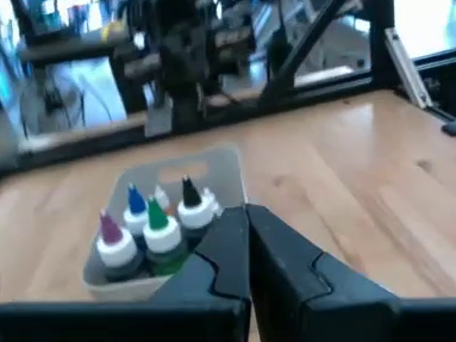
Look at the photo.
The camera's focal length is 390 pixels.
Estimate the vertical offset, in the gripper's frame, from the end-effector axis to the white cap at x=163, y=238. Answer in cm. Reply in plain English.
The up/down move of the end effector in its own frame that lines it up with the white cap at x=163, y=238 is 10.5 cm down.
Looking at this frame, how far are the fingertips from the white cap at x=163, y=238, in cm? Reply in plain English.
The straight-line distance between the gripper tips and the white cap at x=163, y=238 is 18.9 cm.
